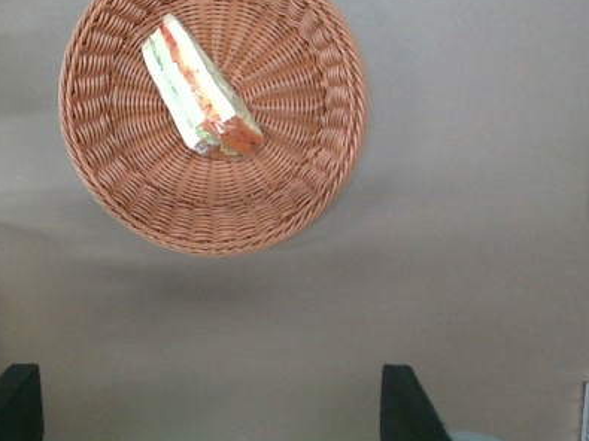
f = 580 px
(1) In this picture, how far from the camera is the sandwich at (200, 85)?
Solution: Around 50.2 centimetres
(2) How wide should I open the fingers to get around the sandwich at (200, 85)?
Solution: Around 5.5 centimetres
